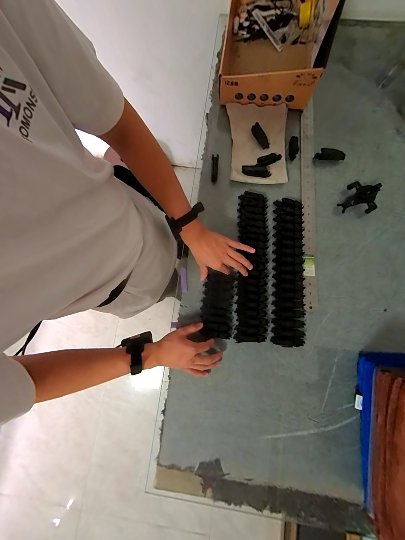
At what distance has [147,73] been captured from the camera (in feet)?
3.44

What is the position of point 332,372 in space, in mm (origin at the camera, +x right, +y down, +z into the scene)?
(336, 266, 499)

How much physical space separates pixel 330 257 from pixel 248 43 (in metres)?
0.84

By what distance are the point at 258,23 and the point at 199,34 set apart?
11.64 inches

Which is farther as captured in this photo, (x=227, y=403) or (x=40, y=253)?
(x=227, y=403)

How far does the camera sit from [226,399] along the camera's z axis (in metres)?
0.49

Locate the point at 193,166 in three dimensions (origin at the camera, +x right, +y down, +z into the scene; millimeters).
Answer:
(-76, -859, 1593)

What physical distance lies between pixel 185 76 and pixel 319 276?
1224mm

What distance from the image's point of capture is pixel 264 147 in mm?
601

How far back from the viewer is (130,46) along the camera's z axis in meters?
0.96

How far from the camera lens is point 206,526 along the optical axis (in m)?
1.25

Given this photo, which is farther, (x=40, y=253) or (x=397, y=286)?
(x=397, y=286)

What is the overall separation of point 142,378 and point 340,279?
144.0 cm

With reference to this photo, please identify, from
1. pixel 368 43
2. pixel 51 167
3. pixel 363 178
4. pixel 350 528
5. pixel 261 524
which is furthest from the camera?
pixel 261 524

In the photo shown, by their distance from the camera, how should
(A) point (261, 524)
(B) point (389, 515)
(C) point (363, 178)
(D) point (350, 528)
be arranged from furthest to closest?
(A) point (261, 524) → (C) point (363, 178) → (D) point (350, 528) → (B) point (389, 515)

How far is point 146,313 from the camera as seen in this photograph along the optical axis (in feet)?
4.61

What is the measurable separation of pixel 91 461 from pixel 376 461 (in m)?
1.68

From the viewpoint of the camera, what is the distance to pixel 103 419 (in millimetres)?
1326

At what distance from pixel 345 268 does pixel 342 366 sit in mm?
262

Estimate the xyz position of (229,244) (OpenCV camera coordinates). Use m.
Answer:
(0.066, -0.061, 0.465)

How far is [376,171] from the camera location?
23.44 inches

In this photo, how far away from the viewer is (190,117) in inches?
49.16

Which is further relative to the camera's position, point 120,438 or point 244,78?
point 120,438
